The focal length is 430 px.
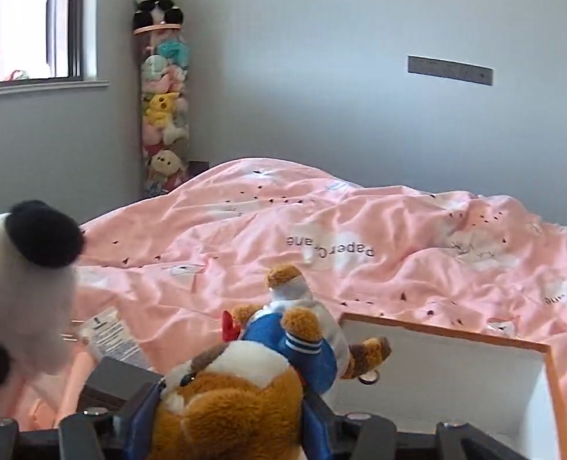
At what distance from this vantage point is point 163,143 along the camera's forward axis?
235.8cm

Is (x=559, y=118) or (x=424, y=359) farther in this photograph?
(x=559, y=118)

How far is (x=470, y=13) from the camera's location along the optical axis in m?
1.890

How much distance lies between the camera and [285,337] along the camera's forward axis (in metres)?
0.145

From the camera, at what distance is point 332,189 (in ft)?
4.289

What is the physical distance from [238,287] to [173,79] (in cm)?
191.2

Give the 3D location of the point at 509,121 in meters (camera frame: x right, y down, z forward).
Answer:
(1.147, -0.578, 1.949)

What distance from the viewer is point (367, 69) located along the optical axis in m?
2.121

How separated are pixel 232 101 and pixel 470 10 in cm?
139.9

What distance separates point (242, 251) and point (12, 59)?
2.129 metres

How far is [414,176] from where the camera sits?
2.176 m

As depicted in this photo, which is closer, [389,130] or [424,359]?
[424,359]

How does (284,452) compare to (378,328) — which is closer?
(284,452)

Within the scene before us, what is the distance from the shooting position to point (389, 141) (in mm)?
2173

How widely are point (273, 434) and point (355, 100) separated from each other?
2.227 meters

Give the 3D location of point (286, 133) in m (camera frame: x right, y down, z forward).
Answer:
(0.023, -0.521, 2.327)

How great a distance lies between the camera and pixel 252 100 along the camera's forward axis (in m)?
2.331

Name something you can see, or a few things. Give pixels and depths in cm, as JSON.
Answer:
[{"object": "open orange box", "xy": [553, 383], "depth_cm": 30.8}, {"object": "dark box", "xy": [114, 383], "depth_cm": 35.8}, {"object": "white packet", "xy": [111, 337], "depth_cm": 44.1}, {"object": "blue sailor suit", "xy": [318, 365], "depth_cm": 14.5}, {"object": "panda", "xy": [4, 284], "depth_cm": 14.6}]
